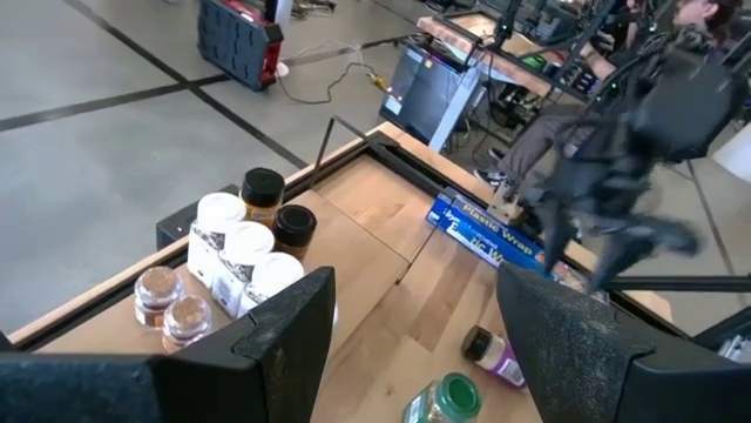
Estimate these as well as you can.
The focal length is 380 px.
fingertip distance (the white-labelled jar at [249, 239]) = 11.1 inches
the white-topped jar at [223, 210] left-right offset relative to the gripper = left 6.4 inches
the white-topped jar at [223, 210] along-axis offset from the fingertips = 9.9 inches
alignment offset from the gripper axis to the green-lidded jar at [447, 403] = right 2.2 inches; down 9.5 inches
end effector to the green-lidded jar at [447, 403] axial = 7.3 inches
